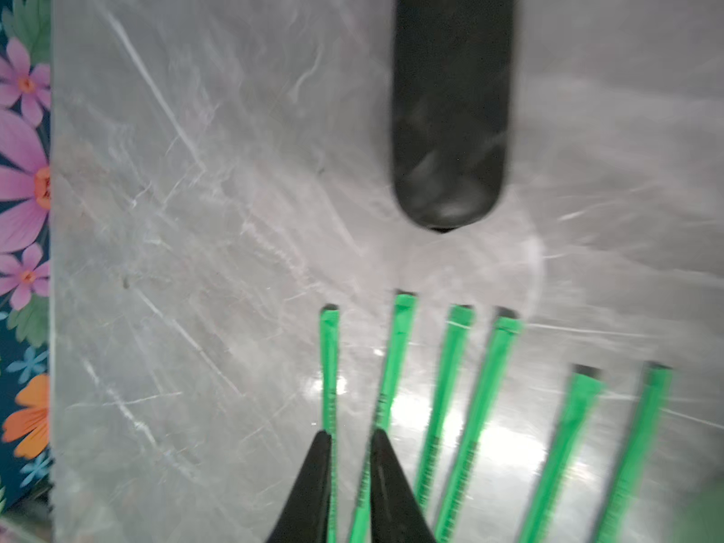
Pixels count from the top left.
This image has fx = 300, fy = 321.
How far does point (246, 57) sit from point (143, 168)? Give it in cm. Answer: 11.3 centimetres
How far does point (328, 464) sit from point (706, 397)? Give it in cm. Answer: 22.5 centimetres
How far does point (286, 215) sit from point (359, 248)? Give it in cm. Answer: 5.7 centimetres
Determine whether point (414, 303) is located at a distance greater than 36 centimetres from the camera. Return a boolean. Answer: false
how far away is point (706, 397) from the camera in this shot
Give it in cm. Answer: 17.7 centimetres
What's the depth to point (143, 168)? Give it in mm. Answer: 231 millimetres
